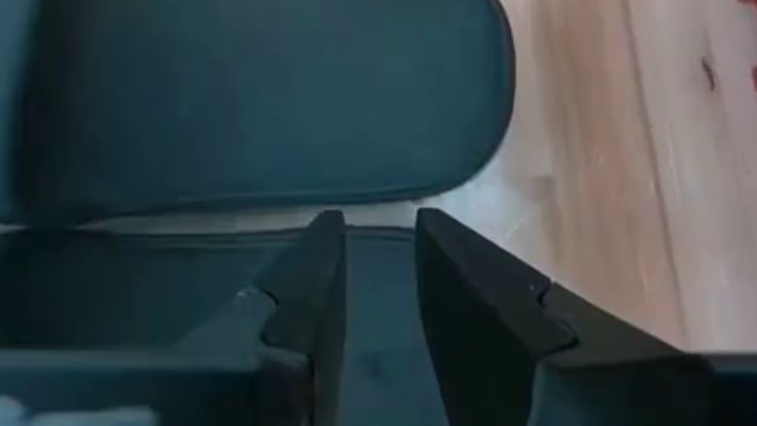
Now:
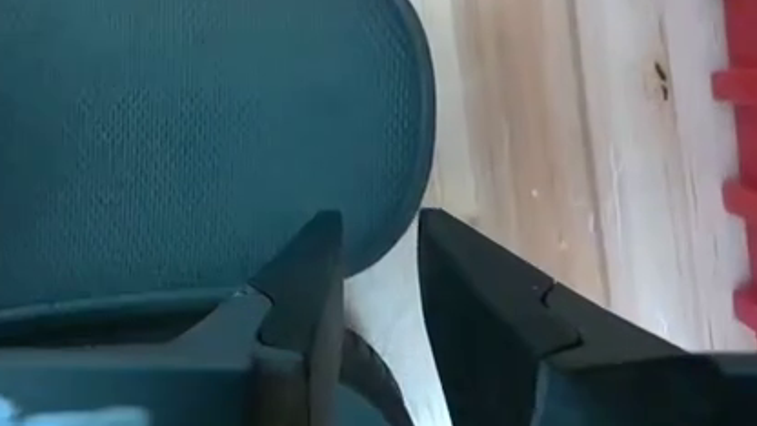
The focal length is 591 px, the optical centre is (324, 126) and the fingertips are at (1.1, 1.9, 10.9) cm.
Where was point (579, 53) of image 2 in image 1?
[635, 51]
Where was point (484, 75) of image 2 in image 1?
[556, 65]
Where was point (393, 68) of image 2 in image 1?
[485, 57]
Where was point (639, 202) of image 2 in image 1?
[695, 174]
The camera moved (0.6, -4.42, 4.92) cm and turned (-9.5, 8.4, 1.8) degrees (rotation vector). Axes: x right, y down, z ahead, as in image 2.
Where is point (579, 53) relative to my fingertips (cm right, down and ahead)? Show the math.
Same point in image 1: (635, 51)
Lens distortion: small
Without the rotation = (635, 51) rotated by (9.5, -8.4, -1.8) degrees = (536, -52)
Disparity in y = -52 - 53 = -105 px
Pixels from centre = -52 - 126 = -178 px
Depth = (focal length * move down - pixels from centre * move ahead) / disparity = (591 * (-4.42) - (-178) * 4.92) / (-105) = (-2612.22 - (-875.76)) / (-105) = -1736.46 / (-105) = 16.5 cm
Right of the camera = (x - centre x) * depth / focal length = (579 - 324) * 16.5 / 591 = 7.1 cm
Down from the camera = (y - centre y) * depth / focal length = (53 - 126) * 16.5 / 591 = -2.0 cm
Offset = (right, down, depth) - fingertips = (7.1, -2.0, 16.5) - (1.1, 1.9, 10.9) = (6.0, -3.9, 5.6) cm
Between the fingers? no
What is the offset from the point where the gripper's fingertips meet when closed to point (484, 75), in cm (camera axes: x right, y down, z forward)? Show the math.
Same point in image 1: (556, 65)
Lens distortion: small
Without the rotation = (556, 65) rotated by (9.5, -8.4, -1.8) degrees = (463, -38)
Disparity in y = -38 - 75 = -113 px
Pixels from centre = -38 - 126 = -164 px
Depth = (focal length * move down - pixels from centre * move ahead) / disparity = (591 * (-4.42) - (-164) * 4.92) / (-113) = (-2612.22 - (-806.88)) / (-113) = -1805.34 / (-113) = 16.0 cm
Right of the camera = (x - centre x) * depth / focal length = (484 - 324) * 16.0 / 591 = 4.3 cm
Down from the camera = (y - centre y) * depth / focal length = (75 - 126) * 16.0 / 591 = -1.4 cm
Offset = (right, down, depth) - fingertips = (4.3, -1.4, 16.0) - (1.1, 1.9, 10.9) = (3.2, -3.3, 5.1) cm
Between the fingers? no
